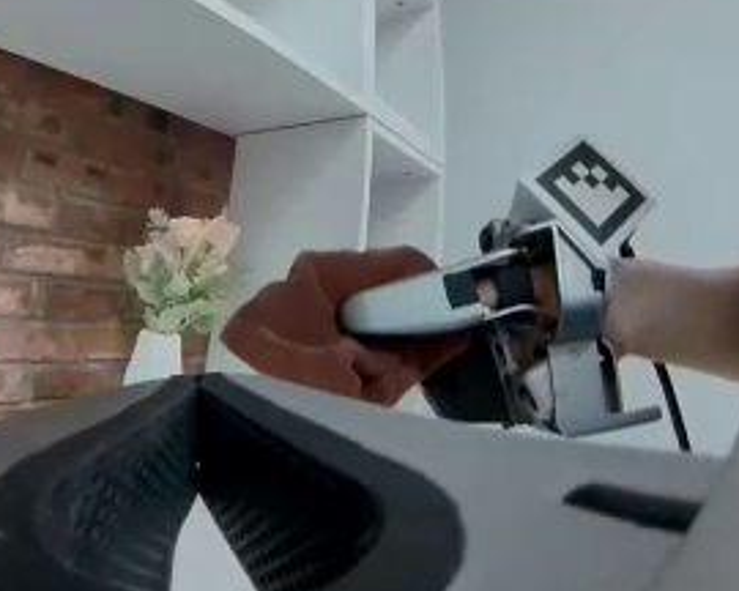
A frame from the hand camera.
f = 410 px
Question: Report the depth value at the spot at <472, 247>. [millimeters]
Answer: 1090 millimeters.

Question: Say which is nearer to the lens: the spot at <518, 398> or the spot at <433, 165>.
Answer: The spot at <518, 398>.

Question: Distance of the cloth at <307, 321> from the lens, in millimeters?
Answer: 230 millimeters.

